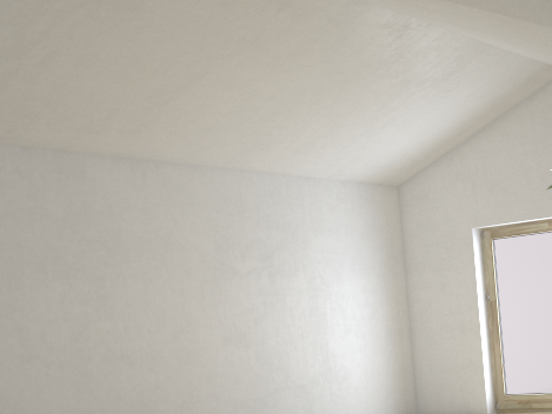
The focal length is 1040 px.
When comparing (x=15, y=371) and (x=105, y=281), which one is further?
(x=105, y=281)

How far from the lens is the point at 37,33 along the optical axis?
297 inches

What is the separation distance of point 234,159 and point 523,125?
3322 mm

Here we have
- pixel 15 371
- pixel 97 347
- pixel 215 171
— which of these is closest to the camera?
pixel 15 371

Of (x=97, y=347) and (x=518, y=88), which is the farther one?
(x=518, y=88)

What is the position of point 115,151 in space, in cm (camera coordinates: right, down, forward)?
(-134, -46, 941)

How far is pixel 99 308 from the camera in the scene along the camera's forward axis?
9114 mm

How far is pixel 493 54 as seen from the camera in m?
10.2

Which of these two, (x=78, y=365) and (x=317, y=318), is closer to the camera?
(x=78, y=365)

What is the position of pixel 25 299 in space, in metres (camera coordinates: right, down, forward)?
(-1.95, 0.75, 8.62)

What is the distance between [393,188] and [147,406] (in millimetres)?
4510

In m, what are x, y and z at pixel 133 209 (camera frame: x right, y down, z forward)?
(-1.23, 0.04, 9.55)

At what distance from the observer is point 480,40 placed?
972cm

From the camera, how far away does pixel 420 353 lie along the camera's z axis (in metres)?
12.3

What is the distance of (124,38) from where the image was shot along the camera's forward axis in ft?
26.0

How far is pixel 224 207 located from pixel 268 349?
1.48 meters

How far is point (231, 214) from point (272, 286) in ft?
2.83

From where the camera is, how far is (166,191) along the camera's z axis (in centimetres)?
987

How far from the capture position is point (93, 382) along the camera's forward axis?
352 inches

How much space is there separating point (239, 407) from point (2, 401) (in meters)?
2.52

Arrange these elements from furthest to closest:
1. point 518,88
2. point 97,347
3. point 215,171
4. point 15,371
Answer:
point 518,88 > point 215,171 > point 97,347 > point 15,371

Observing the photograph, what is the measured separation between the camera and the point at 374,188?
40.1 feet

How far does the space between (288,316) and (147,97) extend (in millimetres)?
3074
